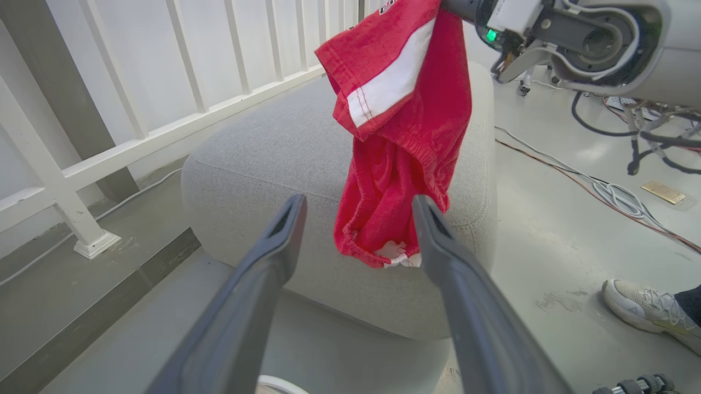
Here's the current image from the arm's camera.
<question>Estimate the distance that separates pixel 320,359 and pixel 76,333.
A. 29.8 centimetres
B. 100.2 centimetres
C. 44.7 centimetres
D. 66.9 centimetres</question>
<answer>C</answer>
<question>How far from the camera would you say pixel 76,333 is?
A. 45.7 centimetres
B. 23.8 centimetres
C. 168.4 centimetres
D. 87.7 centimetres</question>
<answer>A</answer>
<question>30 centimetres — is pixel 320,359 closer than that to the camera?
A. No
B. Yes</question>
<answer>A</answer>
